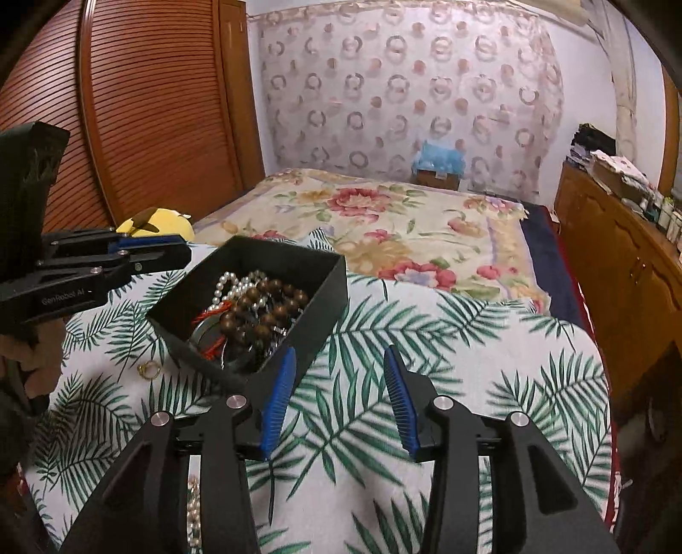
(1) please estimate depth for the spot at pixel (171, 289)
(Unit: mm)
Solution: 198 millimetres.
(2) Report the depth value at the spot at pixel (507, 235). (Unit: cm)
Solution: 86.0 centimetres.
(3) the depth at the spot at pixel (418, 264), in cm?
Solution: 73.0 centimetres.
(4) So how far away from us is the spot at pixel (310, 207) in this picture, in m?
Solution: 1.081 metres.
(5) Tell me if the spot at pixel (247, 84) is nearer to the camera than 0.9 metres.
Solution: No.
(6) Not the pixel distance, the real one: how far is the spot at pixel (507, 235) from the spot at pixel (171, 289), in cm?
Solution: 106.2 centimetres.
